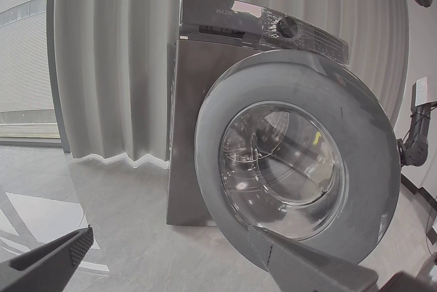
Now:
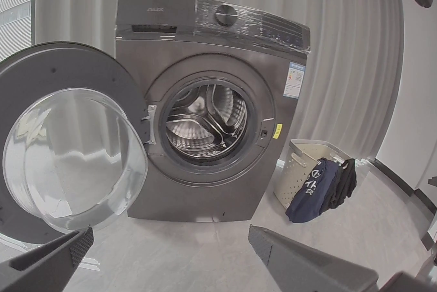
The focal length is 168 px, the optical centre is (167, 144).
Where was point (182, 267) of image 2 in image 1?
[230, 272]
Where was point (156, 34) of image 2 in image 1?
[223, 38]
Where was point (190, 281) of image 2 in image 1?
[239, 285]
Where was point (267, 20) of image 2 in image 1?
[317, 34]
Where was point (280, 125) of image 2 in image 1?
[321, 131]
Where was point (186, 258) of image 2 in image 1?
[231, 264]
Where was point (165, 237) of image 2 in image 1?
[207, 244]
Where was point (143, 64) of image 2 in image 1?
[207, 68]
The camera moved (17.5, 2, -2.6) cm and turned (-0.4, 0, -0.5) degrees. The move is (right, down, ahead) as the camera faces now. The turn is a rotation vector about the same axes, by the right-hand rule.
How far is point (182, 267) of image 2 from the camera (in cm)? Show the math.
Match in image 1: (230, 272)
Lens distortion: too large to triangulate
Depth ≈ 54.8 cm
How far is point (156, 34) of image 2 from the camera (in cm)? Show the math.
Match in image 1: (223, 38)
Lens distortion: too large to triangulate
Depth ≈ 39.9 cm
